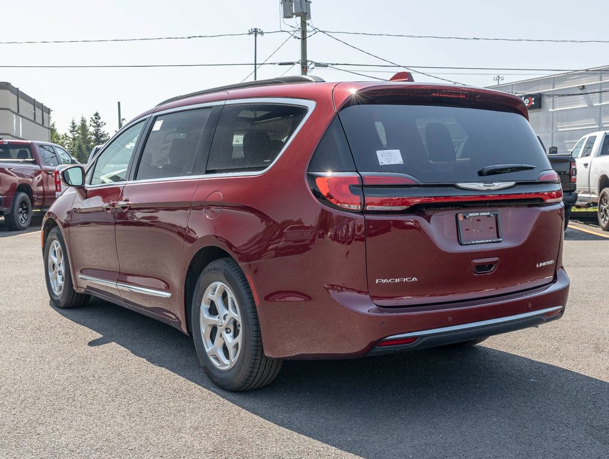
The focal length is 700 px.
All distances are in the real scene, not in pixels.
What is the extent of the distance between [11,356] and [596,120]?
3554 cm

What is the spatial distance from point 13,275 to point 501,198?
6.67 m

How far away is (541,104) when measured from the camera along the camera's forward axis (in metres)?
38.5

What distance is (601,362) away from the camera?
4.61 m

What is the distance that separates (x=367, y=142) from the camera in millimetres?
3547

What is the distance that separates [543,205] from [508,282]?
20.8 inches

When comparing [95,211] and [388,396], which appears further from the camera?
[95,211]

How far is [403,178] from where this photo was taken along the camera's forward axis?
11.5ft

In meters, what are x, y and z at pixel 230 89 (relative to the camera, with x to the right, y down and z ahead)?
(-0.49, -0.93, 4.61)

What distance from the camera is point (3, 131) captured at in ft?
221

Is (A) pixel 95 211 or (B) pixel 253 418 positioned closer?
(B) pixel 253 418

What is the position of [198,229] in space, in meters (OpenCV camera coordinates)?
(-0.64, 0.00, 4.20)

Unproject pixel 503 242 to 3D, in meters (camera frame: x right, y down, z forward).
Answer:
(1.08, 0.07, 3.78)

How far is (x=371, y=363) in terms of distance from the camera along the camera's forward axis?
4676 mm

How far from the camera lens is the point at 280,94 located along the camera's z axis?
13.4 ft

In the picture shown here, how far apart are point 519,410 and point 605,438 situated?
0.50 m

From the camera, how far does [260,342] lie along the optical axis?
151 inches

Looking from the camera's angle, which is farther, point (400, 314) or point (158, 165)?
point (158, 165)

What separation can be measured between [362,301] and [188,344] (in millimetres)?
2178

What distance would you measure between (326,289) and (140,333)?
2587mm

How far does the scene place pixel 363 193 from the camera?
135 inches
